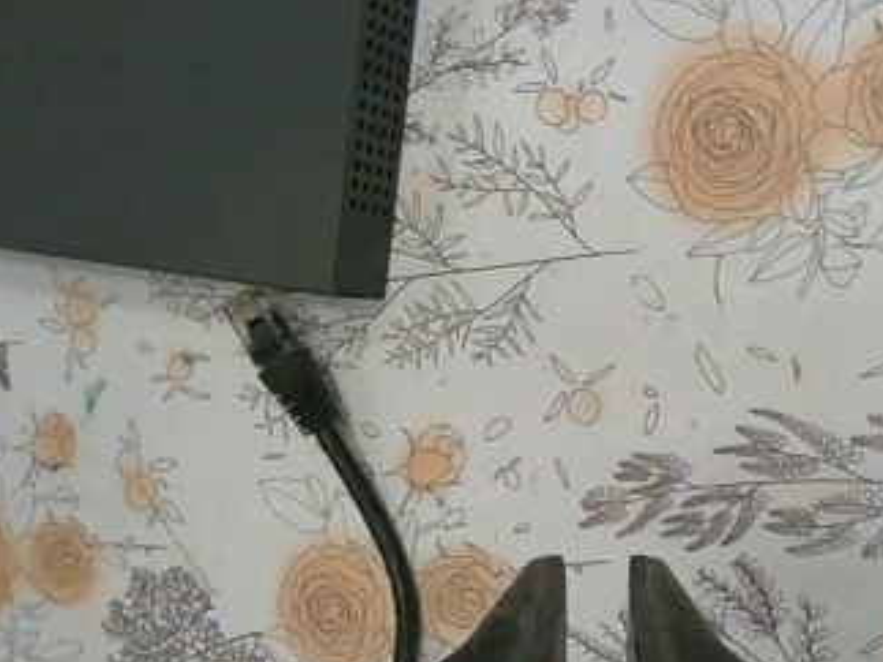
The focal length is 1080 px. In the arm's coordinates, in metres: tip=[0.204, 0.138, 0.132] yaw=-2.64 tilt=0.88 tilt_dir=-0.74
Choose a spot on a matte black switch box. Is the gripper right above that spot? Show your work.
Matte black switch box: pixel (162, 80)
Where the gripper would land: (783, 501)
Offset right in the picture ≈ -0.161 m
Offset up in the picture ≈ 0.110 m
Picture right, in the arm's axes = (cos(yaw), sin(yaw)) = (cos(-2.64), sin(-2.64)) = (-0.877, -0.481)
Picture up, in the arm's axes = (-sin(yaw), cos(yaw)) = (0.481, -0.877)
Move = offset right × picture right + offset up × picture up = -0.161 × (-0.877, -0.481) + 0.110 × (0.481, -0.877) = (0.194, -0.019) m
New position = tip + move = (0.204, 0.138) + (0.194, -0.019) = (0.398, 0.119) m
Length of the move = √(0.194² + (-0.019)²) = 0.195 m
Lined up (within 0.02 m)? 0.195 ≥ 0.02, so no
